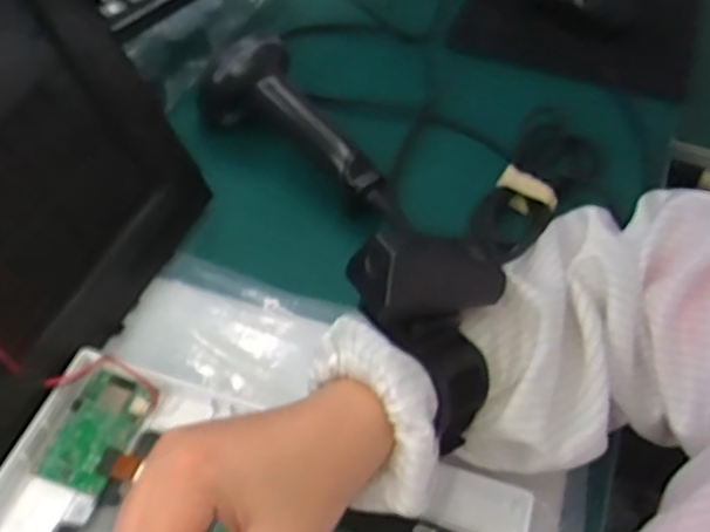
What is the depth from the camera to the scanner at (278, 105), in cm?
49.2
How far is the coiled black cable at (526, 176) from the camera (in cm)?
49.7
